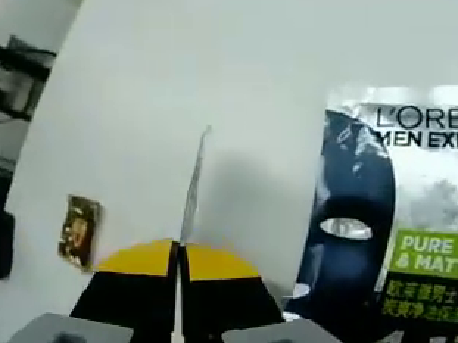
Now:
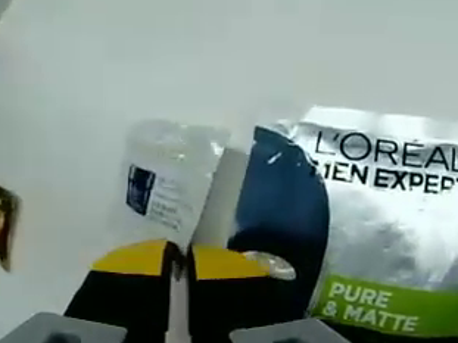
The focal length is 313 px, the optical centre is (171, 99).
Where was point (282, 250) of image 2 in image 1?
[358, 214]
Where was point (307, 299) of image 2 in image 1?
[383, 253]
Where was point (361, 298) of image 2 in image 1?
[429, 247]
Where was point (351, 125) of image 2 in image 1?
[404, 100]
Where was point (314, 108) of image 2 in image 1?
[371, 89]
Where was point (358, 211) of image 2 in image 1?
[417, 170]
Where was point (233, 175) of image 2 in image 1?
[309, 156]
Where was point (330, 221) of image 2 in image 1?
[396, 182]
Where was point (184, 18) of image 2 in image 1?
[249, 27]
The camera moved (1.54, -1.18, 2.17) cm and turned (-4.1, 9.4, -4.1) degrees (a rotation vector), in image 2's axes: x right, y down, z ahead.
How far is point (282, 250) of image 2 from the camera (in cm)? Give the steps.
In image 1: (358, 214)
Lens distortion: too large to triangulate
Estimated depth ≈ 10.3 cm
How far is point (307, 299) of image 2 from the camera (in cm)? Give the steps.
In image 1: (383, 253)
Lens distortion: too large to triangulate
Estimated depth ≈ 8.9 cm
